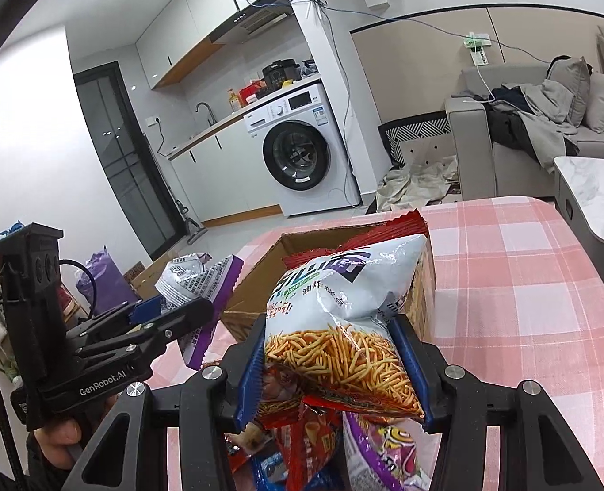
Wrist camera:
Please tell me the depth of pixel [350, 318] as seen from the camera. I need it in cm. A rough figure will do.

9cm

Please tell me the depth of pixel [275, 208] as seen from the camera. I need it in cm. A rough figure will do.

273cm

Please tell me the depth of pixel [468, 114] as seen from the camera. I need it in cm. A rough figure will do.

108cm

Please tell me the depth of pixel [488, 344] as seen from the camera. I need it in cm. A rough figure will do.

23cm

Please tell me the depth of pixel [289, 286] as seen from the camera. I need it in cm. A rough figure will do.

12cm

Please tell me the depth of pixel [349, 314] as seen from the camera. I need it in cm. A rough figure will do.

9cm

